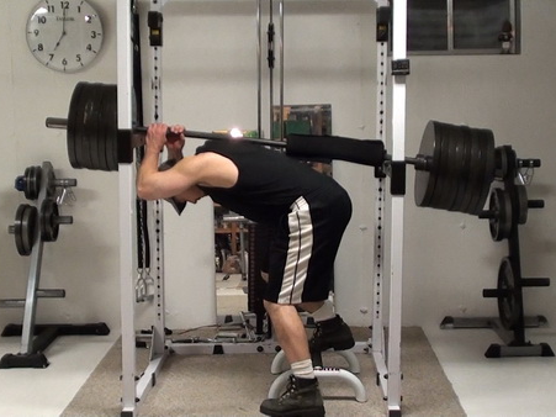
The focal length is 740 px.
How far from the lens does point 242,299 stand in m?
4.25

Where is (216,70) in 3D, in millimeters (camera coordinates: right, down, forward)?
(-356, -793, 4242)

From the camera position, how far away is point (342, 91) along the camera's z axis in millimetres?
4250

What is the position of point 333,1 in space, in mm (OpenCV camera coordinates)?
(317, -1180, 4199)

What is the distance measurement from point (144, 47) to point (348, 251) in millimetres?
1667

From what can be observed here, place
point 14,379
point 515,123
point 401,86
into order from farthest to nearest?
point 515,123
point 14,379
point 401,86

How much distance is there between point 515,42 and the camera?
4271 millimetres

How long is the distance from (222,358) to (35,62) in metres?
1.98

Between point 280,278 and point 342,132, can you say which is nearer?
point 280,278

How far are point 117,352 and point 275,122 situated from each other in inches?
61.1

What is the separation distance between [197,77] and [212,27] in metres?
0.29

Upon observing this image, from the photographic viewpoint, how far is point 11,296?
434 centimetres

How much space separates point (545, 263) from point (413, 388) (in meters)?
1.44

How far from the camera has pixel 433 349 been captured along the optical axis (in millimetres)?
3989

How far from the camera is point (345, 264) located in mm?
4360

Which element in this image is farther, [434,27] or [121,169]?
[434,27]

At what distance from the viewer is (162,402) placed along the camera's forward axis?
130 inches

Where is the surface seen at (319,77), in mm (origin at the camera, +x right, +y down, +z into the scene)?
(242, -758, 4246)

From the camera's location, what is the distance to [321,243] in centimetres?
311

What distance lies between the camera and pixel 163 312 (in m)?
3.86

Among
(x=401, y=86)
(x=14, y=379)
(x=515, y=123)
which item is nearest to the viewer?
(x=401, y=86)

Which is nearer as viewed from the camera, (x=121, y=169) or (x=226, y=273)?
(x=121, y=169)

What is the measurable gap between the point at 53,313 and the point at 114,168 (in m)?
1.58
